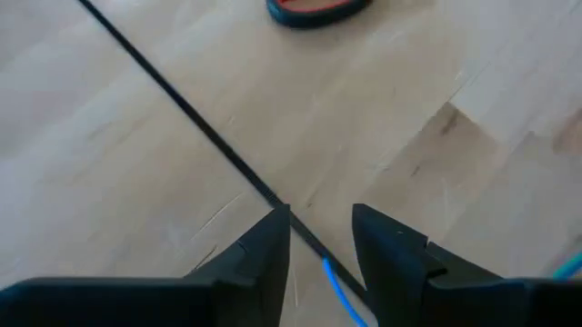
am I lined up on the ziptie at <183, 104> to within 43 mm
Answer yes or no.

no

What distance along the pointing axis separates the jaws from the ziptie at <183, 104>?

2.1 in

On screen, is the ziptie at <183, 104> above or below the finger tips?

above

